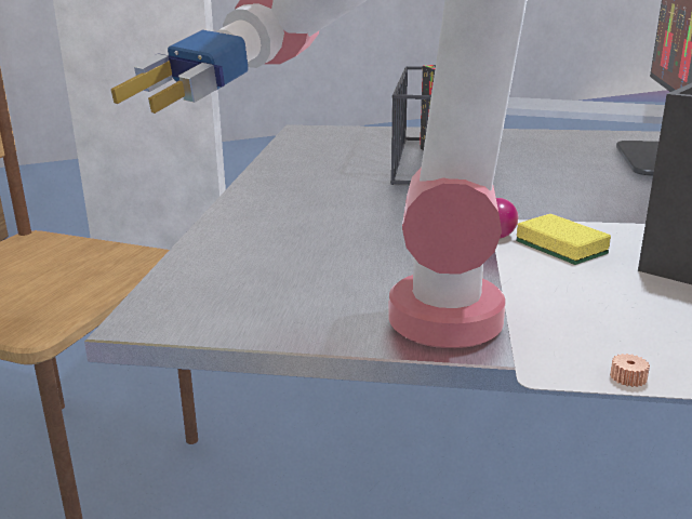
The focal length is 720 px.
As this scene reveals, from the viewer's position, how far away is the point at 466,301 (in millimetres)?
753

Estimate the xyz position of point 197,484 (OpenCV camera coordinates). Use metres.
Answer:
(-0.312, 0.473, 1.511)

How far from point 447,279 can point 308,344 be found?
158 millimetres

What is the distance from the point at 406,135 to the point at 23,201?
83.9cm

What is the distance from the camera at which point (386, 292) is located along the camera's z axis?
2.847 ft

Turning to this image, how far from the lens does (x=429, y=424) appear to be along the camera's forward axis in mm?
1701

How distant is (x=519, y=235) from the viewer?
1002mm

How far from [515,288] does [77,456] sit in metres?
1.151

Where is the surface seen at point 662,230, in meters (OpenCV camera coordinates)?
(0.381, -0.034, 0.881)

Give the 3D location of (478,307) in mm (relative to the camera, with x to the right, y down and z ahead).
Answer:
(137, 50, 753)

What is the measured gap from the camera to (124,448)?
5.326 feet

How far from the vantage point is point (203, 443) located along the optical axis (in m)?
1.637

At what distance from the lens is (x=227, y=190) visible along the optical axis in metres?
1.240

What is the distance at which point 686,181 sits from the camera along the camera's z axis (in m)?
0.846

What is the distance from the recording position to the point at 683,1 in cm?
134.6

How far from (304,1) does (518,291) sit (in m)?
0.419

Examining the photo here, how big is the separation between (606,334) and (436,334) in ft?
0.604

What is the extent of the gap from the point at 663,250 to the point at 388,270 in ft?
1.094
